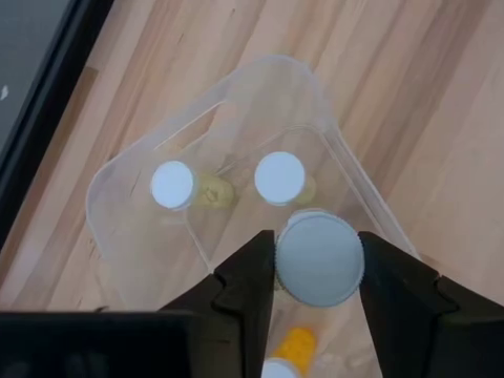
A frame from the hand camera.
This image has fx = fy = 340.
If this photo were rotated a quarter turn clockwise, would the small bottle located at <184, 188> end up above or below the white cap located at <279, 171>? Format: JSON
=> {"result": "above"}
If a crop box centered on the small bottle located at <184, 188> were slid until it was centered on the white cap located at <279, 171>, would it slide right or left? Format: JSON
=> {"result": "right"}
